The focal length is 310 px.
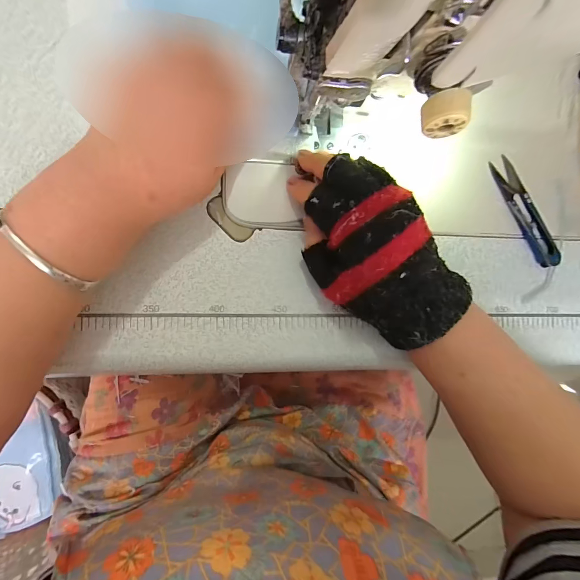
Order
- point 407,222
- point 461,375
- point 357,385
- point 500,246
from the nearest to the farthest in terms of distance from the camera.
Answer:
point 407,222 < point 461,375 < point 500,246 < point 357,385

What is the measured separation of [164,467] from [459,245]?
1.223ft

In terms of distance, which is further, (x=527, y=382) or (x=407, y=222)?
(x=527, y=382)

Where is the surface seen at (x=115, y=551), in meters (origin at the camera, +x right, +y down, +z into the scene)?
(-0.107, 0.160, 0.176)

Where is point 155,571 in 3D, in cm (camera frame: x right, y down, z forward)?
(-7.7, 15.9, 16.4)

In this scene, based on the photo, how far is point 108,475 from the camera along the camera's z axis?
12.17 inches

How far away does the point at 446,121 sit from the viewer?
0.14 meters

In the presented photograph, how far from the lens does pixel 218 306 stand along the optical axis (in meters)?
0.24

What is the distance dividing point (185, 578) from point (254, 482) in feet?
0.37

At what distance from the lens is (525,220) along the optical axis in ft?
0.98

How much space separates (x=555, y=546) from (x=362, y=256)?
0.772 ft

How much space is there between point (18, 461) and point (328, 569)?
560 mm

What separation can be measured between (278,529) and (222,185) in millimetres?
247

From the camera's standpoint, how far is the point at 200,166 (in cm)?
19.8

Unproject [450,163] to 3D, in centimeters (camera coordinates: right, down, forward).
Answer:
(14.1, -11.3, 30.0)

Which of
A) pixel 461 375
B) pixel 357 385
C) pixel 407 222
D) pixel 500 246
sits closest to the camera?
pixel 407 222

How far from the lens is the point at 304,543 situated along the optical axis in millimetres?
188

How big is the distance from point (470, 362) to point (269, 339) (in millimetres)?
146

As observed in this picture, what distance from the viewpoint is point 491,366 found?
0.777 ft

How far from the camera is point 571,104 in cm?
32.0

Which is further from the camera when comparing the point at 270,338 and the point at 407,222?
the point at 270,338

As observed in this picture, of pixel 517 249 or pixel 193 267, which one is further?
pixel 517 249

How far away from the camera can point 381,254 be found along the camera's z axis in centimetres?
20.7
